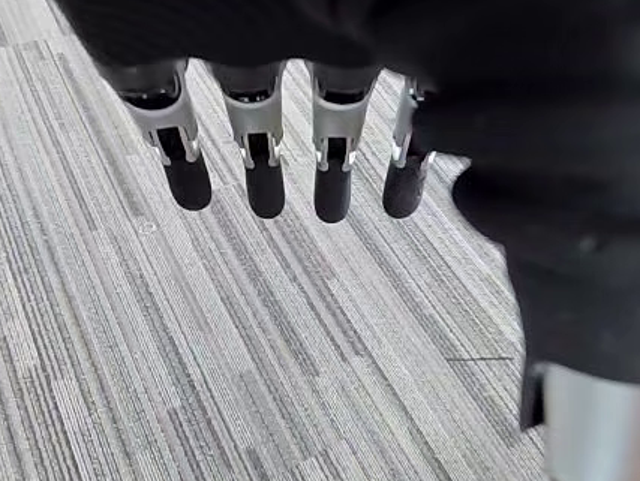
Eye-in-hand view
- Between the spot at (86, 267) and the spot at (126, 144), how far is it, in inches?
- About 10.0 in.
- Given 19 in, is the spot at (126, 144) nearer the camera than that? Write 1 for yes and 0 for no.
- 0
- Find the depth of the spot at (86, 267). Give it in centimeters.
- Depth: 67.0 cm.
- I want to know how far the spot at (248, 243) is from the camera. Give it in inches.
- The spot at (248, 243) sits about 29.2 in away.
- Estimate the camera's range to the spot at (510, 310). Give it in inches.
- It's 29.7 in away.
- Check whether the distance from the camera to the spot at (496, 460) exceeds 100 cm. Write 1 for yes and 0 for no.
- 0
